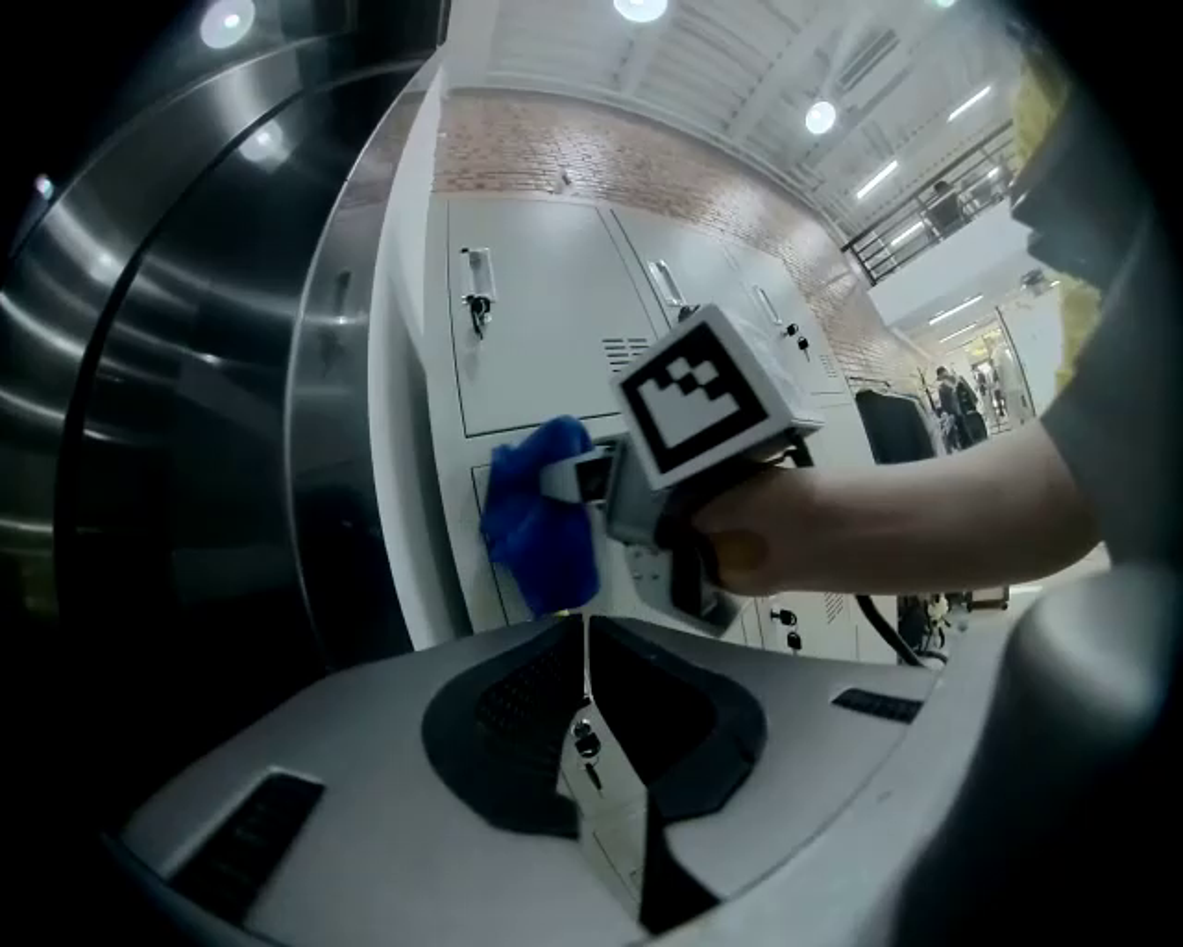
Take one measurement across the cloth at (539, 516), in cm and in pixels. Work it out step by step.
Physical size ≈ 9.1 cm
Opposite edges: (481, 519), (586, 514)
Size in the image = √((586 - 481)² + (519 - 514)²) = 105 px
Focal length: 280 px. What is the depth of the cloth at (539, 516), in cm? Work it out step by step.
Depth = focal length × physical size / size in the image = 280 × 9.1 / 105 = 24.3 cm
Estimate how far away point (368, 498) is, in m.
0.123
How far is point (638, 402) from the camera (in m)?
0.127
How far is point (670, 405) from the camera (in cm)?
11.7
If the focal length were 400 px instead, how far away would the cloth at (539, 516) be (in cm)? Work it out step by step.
Depth = focal length × physical size / size in the image = 400 × 9.1 / 105 = 34.7 cm
